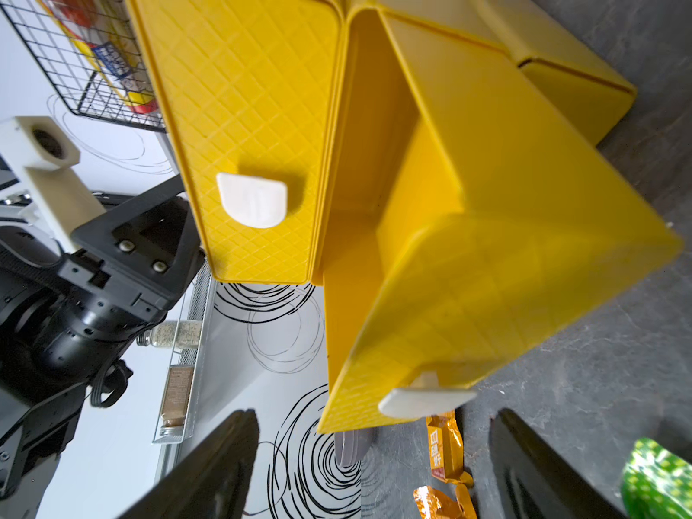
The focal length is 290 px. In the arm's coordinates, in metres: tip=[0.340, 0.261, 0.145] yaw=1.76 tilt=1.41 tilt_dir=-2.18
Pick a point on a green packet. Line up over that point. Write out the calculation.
Green packet: at (667, 491)
Where the gripper would land: (682, 412)
Error right in the image ≈ -0.007 m
Error up in the image ≈ -0.028 m
Image right, in the arm's axes = (cos(yaw), sin(yaw)) = (cos(1.76), sin(1.76)) = (-0.188, 0.982)
Image up, in the arm's axes = (-sin(yaw), cos(yaw)) = (-0.982, -0.188)
Move = error right × image right + error up × image up = -0.007 × (-0.188, 0.982) + (-0.028) × (-0.982, -0.188) = (0.029, -0.002) m
New position = tip + move = (0.340, 0.261) + (0.029, -0.002) = (0.369, 0.259) m
Length of the move = √(0.029² + (-0.002)²) = 0.029 m
Lined up already (within 0.02 m)? 0.029 ≥ 0.02, so no
